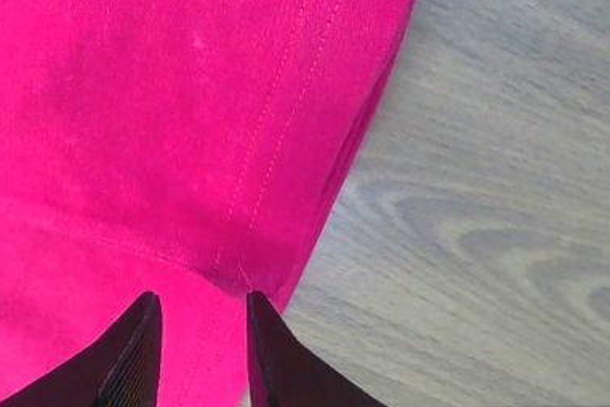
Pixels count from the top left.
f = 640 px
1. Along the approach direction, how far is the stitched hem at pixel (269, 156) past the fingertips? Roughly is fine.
Approx. 2 inches
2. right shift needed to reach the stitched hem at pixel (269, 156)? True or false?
True
